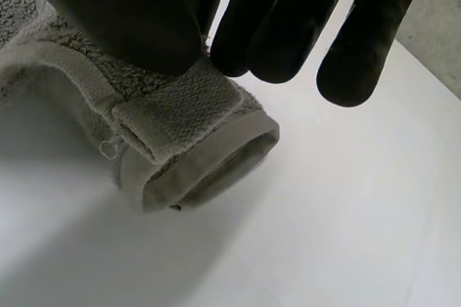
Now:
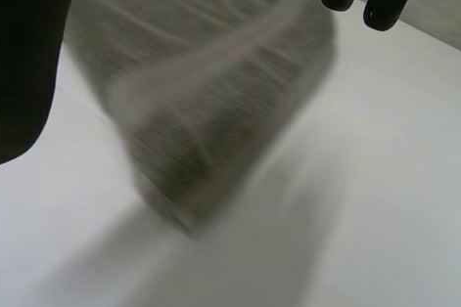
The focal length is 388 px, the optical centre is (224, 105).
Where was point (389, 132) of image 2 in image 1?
[306, 114]
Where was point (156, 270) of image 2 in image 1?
[67, 184]
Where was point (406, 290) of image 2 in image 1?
[266, 238]
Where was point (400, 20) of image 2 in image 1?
hidden
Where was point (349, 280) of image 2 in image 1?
[223, 222]
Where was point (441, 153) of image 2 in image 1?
[345, 141]
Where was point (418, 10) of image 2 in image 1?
hidden
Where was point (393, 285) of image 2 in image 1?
[257, 232]
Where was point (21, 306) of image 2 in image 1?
out of view
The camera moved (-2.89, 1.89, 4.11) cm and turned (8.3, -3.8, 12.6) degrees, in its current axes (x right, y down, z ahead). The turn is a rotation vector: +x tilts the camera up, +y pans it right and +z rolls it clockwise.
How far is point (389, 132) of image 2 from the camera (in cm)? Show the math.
In image 1: (306, 114)
Lens distortion: small
Without the rotation = (306, 114) rotated by (-8.3, 3.8, -12.6) degrees = (340, 149)
Shift in x = 340 - 389 = -49 px
Pixels from centre = 340 - 224 = 116 px
Depth = (focal length · move right - pixels from centre · move ahead) / shift = (388 · (-2.89) - 116 · 4.11) / (-49) = (-1121.32 - 476.76) / (-49) = -1598.08 / (-49) = 32.6 cm
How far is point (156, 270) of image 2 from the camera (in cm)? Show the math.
In image 1: (67, 184)
Lens distortion: small
Without the rotation = (67, 184) rotated by (-8.3, 3.8, -12.6) degrees = (117, 273)
Shift in x = 117 - 156 = -39 px
Pixels from centre = 117 - 224 = -107 px
Depth = (focal length · move right - pixels from centre · move ahead) / shift = (388 · (-2.89) - (-107) · 4.11) / (-39) = (-1121.32 - (-439.77)) / (-39) = -681.55 / (-39) = 17.5 cm
